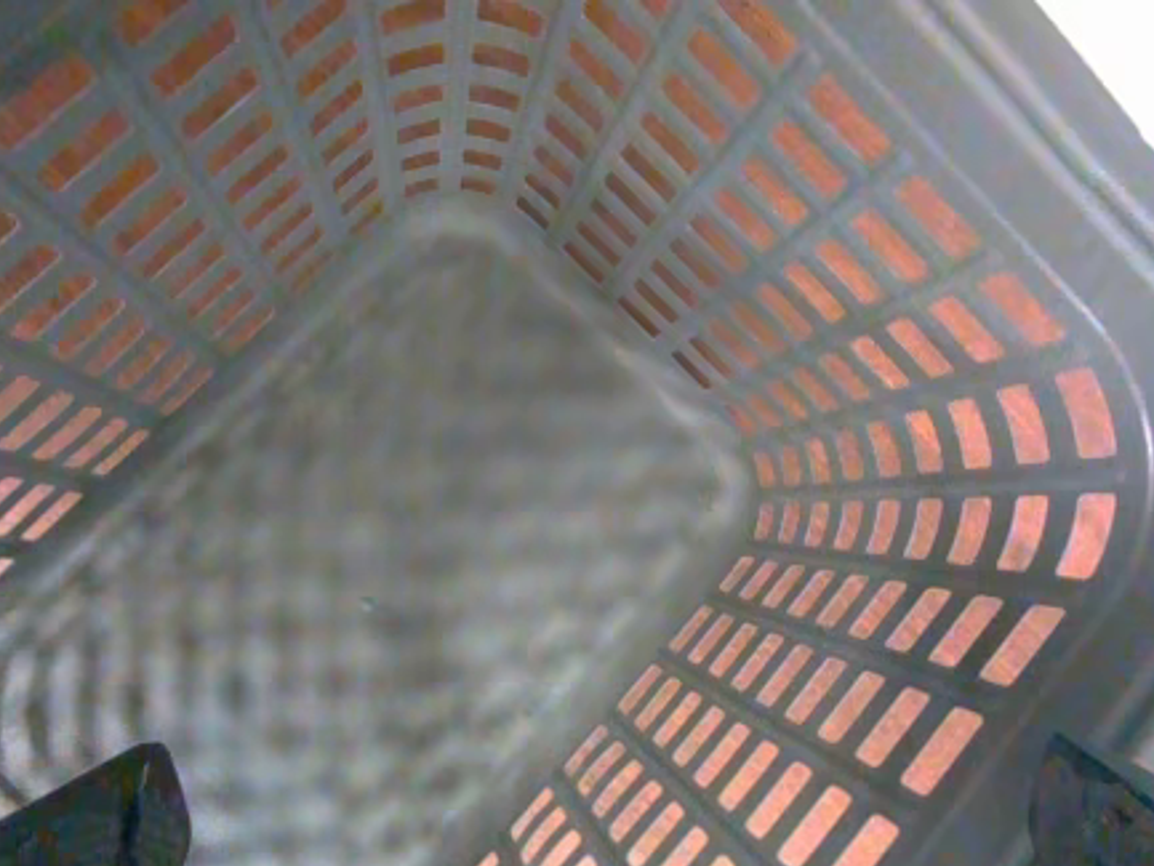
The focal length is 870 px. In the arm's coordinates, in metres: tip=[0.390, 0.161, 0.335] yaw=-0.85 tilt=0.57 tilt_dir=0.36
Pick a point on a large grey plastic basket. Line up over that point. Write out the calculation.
Large grey plastic basket: pixel (113, 201)
Going straight down, the gripper lands at: (461, 601)
Error right in the image: about -0.105 m
Error up in the image: about 0.119 m
Image right, in the arm's axes = (cos(yaw), sin(yaw)) = (cos(-0.85), sin(-0.85)) = (0.660, -0.751)
Image up, in the arm's axes = (-sin(yaw), cos(yaw)) = (0.751, 0.660)
Move = error right * image right + error up * image up = -0.105 * (0.660, -0.751) + 0.119 * (0.751, 0.660) = (0.020, 0.157) m
Target = tip + move = (0.390, 0.161) + (0.020, 0.157) = (0.410, 0.318) m
Length of the move = sqrt(0.020^2 + 0.157^2) = 0.158 m
Lined up to begin with (within 0.02 m)? 0.158 >= 0.02, so no
